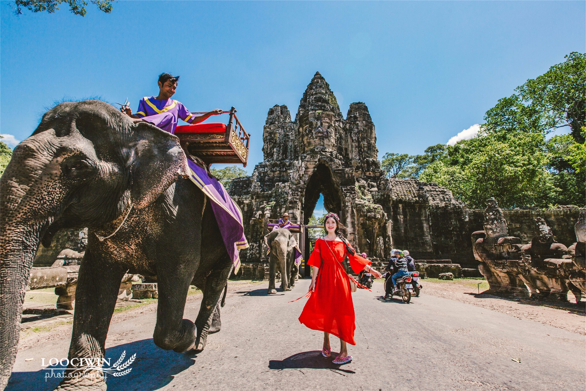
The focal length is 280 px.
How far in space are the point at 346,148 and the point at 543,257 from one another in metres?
22.2

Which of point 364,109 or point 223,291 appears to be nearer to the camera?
point 223,291

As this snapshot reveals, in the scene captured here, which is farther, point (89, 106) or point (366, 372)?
point (366, 372)

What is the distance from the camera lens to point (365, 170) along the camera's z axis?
987 inches

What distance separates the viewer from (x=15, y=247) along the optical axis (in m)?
1.49

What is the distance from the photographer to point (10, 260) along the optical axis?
1466 mm

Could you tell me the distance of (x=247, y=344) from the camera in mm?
3395

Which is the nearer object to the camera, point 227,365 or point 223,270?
point 227,365

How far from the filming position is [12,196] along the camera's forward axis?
4.93 feet

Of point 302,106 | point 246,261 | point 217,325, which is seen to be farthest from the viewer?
point 302,106

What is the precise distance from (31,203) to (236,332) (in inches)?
123

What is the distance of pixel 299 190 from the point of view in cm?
1852

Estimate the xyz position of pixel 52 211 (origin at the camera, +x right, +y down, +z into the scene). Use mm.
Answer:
(-1422, 93, 1646)

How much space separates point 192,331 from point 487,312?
22.8 feet

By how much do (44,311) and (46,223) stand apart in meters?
6.50

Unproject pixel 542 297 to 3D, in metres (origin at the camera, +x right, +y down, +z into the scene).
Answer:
(7.32, 2.98, 8.17)

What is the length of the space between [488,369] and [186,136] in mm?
3918

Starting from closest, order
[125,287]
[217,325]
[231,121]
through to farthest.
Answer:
[231,121] → [217,325] → [125,287]

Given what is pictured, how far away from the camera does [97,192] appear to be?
1868 mm

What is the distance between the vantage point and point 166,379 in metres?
2.32

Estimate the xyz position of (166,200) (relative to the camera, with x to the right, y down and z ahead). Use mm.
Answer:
(-1096, 45, 2410)

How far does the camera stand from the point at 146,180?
214cm

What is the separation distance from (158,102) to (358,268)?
299 centimetres
